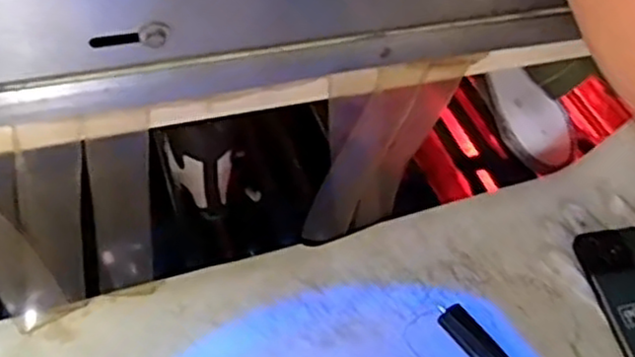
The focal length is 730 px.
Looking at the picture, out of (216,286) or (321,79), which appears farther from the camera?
(216,286)

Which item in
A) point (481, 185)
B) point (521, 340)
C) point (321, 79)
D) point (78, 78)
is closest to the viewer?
point (78, 78)

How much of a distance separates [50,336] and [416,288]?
340mm

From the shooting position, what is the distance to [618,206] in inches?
30.66

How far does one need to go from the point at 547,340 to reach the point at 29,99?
0.500m

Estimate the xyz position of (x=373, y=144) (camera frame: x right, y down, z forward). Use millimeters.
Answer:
(53, -32, 681)

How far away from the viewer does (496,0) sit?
599mm

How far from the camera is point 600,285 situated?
0.715 m

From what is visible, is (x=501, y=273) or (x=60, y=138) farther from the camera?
(x=501, y=273)

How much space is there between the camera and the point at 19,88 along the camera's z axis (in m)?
0.524

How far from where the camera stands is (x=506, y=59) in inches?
25.13

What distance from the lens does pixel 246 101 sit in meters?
0.588

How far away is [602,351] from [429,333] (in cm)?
16.5

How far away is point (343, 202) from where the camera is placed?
0.740 meters

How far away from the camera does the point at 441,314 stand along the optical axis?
68.9 cm

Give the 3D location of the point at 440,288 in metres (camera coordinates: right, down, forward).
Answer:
(0.122, 0.109, 0.713)

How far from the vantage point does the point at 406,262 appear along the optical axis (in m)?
0.735

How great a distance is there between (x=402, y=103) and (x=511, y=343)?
0.249 metres

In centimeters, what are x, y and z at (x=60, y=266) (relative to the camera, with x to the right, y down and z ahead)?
(-22.7, 7.8, 66.1)

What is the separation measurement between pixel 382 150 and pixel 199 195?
0.700 feet

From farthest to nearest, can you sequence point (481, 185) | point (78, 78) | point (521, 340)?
point (481, 185)
point (521, 340)
point (78, 78)

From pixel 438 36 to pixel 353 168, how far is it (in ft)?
0.518

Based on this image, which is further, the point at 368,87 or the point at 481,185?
the point at 481,185
